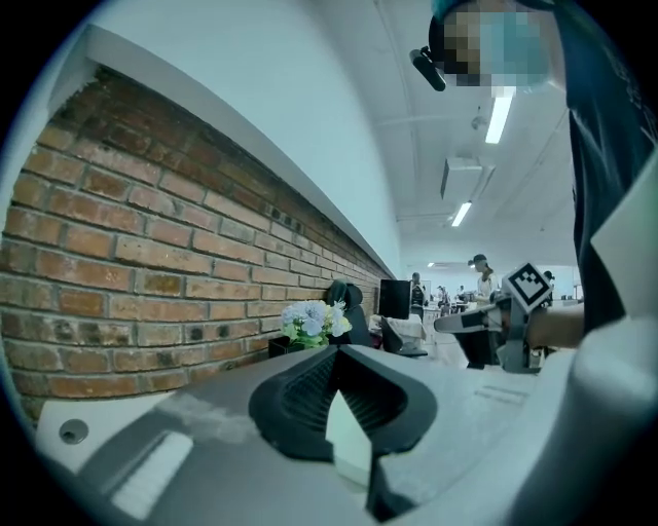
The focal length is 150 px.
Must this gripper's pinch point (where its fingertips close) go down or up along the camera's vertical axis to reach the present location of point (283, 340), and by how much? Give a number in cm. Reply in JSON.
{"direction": "down", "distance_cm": 20.4}

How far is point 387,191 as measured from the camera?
218.9 cm

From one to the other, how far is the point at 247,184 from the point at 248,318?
0.432 m

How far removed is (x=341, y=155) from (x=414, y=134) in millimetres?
1845

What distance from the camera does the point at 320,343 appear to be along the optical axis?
421 millimetres

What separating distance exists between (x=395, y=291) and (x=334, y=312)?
157.0 cm

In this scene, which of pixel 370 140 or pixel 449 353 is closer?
pixel 370 140

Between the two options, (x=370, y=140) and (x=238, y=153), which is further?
(x=370, y=140)

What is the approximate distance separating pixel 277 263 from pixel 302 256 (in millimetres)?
156

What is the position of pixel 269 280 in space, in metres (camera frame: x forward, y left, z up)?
(0.524, 0.226, -0.058)

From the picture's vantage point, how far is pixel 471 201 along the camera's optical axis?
2.274m

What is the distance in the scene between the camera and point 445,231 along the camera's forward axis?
3845 mm

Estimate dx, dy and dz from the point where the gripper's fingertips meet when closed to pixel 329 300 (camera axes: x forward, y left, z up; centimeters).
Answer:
(67.6, 2.8, -13.2)

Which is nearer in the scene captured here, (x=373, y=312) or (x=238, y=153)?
(x=238, y=153)

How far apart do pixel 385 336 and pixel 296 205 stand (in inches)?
54.50

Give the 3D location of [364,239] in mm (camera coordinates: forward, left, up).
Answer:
(1089, -224, 179)

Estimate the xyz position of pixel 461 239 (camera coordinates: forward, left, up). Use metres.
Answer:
(3.651, -3.645, 0.712)

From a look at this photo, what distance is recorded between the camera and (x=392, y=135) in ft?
5.411

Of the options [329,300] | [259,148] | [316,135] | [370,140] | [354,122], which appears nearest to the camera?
[259,148]

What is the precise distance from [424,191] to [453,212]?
1.012 m

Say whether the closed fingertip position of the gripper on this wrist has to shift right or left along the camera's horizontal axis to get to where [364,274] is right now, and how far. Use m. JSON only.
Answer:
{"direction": "right", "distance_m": 0.313}

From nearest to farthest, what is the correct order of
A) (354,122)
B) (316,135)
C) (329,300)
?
(316,135) → (329,300) → (354,122)

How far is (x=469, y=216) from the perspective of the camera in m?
3.161

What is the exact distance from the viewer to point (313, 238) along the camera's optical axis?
0.762 m

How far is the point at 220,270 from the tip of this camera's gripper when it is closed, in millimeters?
410

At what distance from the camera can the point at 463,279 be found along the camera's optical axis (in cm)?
371.1

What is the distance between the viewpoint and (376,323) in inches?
66.64
